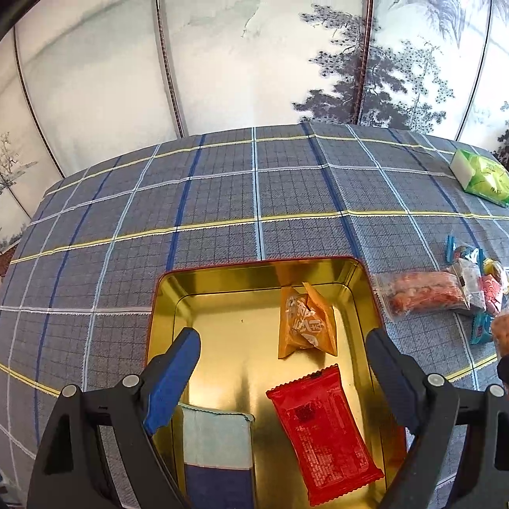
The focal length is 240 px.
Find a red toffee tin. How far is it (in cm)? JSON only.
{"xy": [246, 266], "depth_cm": 19.7}
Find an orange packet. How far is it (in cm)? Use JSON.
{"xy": [306, 317], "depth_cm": 18.0}
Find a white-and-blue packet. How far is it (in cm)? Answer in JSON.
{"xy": [216, 450], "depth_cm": 13.9}
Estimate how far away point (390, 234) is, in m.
0.279
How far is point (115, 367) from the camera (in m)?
0.185
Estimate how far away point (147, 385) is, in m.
0.069
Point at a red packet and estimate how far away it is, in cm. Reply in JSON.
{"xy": [324, 427], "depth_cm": 15.3}
